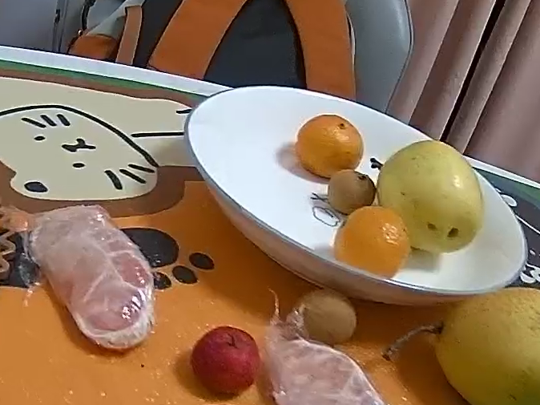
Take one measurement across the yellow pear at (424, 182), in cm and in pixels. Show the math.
Actual size ≈ 6.4 cm
Edges: (400, 150), (469, 242)
Size in pixels = sqrt((469 - 400)^2 + (242 - 150)^2) = 115 px
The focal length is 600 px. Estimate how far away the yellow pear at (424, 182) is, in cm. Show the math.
Distance from the camera = focal length * actual size / size in pixels = 600 * 6.4 / 115 = 33.4 cm
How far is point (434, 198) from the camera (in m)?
0.30
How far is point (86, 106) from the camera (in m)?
0.40
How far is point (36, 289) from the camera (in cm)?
25.5
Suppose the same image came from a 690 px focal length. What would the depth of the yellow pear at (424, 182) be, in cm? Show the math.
Distance from the camera = focal length * actual size / size in pixels = 690 * 6.4 / 115 = 38.4 cm
